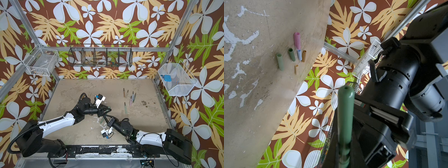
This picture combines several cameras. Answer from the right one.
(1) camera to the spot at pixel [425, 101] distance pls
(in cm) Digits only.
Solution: 14
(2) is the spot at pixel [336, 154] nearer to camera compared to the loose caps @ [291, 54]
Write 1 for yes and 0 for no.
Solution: 1
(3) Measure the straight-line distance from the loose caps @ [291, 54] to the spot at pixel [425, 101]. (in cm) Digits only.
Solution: 36
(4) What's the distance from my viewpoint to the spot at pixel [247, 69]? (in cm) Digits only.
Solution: 20
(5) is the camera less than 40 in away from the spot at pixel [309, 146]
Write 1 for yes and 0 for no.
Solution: 1
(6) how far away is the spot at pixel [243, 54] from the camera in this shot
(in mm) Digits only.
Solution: 177
